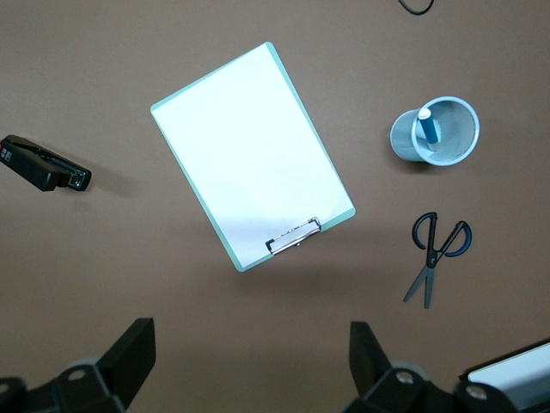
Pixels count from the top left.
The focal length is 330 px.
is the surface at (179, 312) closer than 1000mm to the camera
yes
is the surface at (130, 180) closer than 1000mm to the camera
yes
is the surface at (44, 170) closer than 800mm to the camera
yes
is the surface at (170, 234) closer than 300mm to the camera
no
